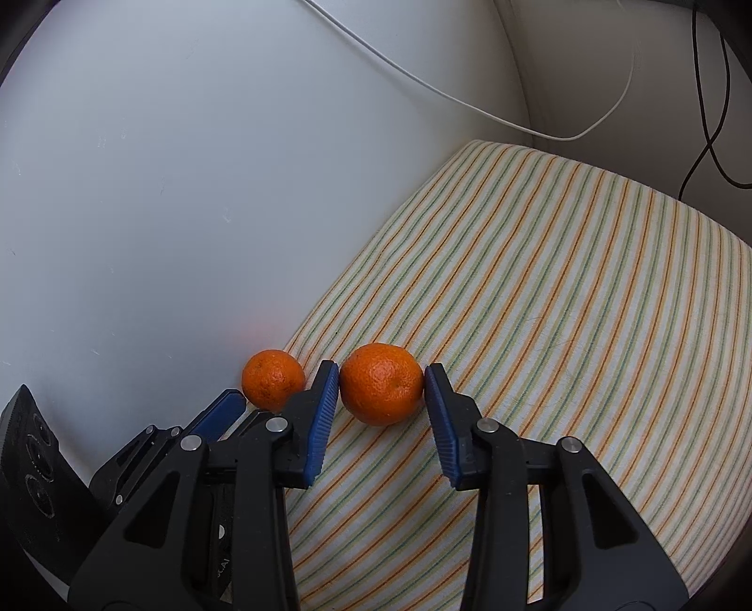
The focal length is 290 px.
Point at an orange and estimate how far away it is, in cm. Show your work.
Pixel: (379, 378)
Edge pixels: (381, 343), (381, 426)
Size in pixels = 426 - 343 = 83 px
Real size: about 3.5 cm
Depth = focal length * real size / size in pixels = 290 * 3.5 / 83 = 12.2 cm
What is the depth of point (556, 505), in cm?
4.9
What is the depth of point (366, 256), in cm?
18.0
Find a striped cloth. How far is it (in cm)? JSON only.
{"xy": [573, 298], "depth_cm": 10.7}
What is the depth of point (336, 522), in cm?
10.3
